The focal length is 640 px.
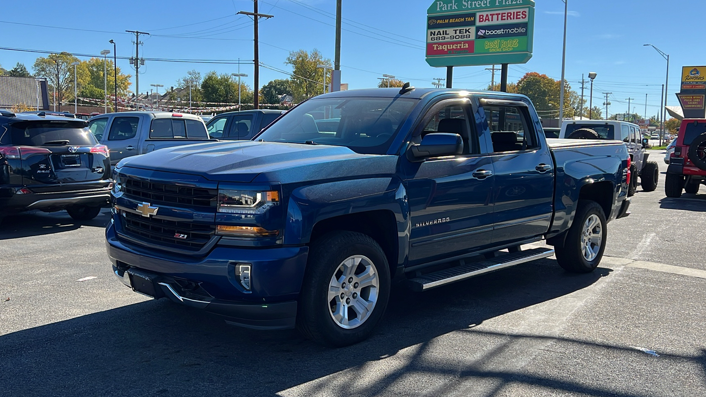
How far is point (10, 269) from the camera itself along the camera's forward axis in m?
7.05

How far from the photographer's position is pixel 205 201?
4257 mm

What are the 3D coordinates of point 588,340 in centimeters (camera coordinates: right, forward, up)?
(183, 498, -110)

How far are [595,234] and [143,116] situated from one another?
990cm

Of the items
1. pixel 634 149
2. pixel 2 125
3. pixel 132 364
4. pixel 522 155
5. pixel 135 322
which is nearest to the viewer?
pixel 132 364

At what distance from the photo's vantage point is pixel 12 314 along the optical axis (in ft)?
17.7

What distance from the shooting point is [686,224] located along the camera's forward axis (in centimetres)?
1168

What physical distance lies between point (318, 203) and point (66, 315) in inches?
101

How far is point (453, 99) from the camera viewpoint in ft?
18.7

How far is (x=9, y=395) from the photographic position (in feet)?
12.4

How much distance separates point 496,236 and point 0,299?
14.8 ft

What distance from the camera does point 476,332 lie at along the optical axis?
512 centimetres

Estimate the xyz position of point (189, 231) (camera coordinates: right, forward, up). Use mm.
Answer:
(-1088, 4314, -220)

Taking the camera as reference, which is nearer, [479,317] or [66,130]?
[479,317]

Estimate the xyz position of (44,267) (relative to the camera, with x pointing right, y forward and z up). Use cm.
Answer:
(-339, 714, -76)

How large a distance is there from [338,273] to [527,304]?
2.32 meters

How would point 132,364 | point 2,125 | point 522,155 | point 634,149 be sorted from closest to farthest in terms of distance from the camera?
1. point 132,364
2. point 522,155
3. point 2,125
4. point 634,149

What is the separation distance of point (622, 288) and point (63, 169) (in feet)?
25.6

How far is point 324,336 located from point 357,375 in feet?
1.39

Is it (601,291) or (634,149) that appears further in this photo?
(634,149)

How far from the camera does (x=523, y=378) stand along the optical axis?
13.7 feet

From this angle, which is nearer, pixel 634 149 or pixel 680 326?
pixel 680 326

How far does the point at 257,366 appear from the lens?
14.1ft
